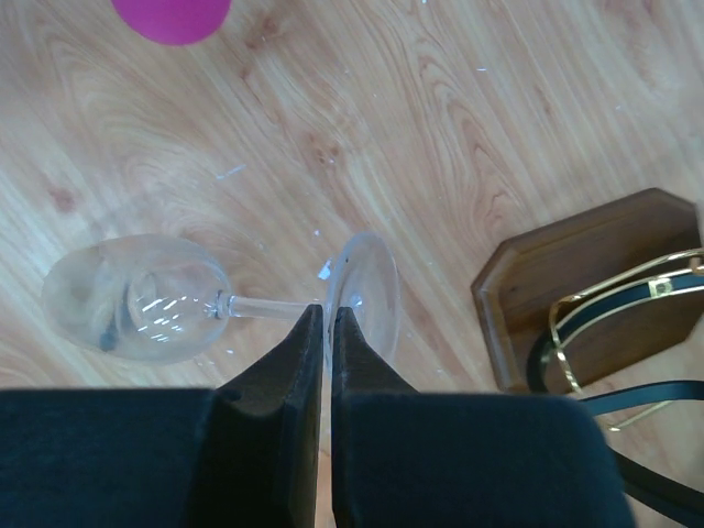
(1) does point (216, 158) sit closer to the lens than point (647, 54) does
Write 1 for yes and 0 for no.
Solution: 1
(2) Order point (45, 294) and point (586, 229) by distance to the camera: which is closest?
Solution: point (45, 294)
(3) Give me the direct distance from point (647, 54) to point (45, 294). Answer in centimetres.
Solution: 48.4 cm
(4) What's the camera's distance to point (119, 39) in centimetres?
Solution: 26.7 cm
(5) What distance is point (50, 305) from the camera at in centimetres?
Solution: 26.5 cm
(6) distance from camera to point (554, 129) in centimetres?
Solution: 33.8 cm
